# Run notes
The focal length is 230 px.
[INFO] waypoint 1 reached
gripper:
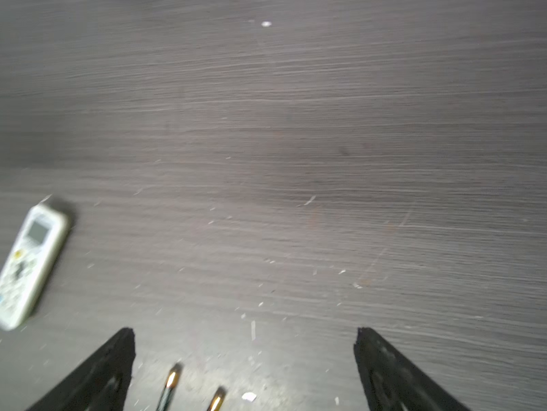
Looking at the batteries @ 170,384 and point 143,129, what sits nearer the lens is the batteries @ 170,384.
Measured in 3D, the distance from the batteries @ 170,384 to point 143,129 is 275 mm.
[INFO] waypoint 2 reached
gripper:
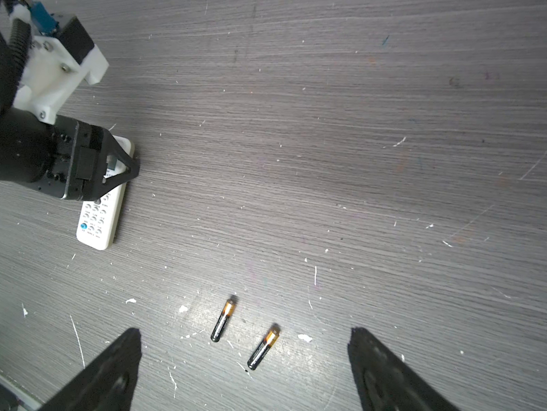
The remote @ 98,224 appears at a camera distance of 268 mm.
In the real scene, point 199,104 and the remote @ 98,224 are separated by 188 mm, point to point.
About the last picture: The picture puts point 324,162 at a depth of 233 mm.
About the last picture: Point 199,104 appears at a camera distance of 264 mm.
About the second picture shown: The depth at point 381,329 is 213 mm.
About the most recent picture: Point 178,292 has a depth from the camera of 255 mm.
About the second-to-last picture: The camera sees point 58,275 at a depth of 257 mm.
